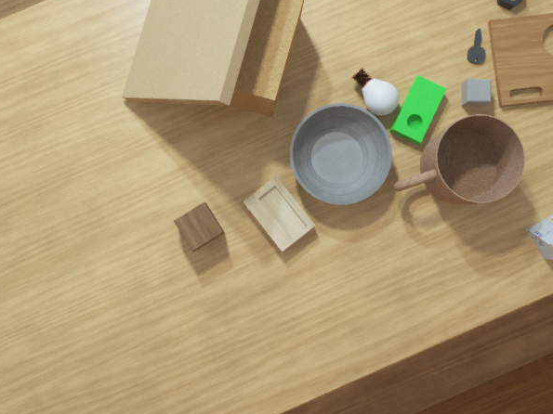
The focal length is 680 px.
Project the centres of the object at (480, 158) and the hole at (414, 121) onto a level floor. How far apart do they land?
about 6.8 centimeters
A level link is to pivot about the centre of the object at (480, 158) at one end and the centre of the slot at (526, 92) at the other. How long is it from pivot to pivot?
about 10.7 centimeters
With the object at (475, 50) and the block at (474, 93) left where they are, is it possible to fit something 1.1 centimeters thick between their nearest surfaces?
yes
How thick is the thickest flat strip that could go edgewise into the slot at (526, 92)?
about 1.1 centimeters
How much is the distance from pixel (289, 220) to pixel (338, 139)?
about 10.3 centimeters
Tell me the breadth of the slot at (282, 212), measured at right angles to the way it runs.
about 2.2 centimeters
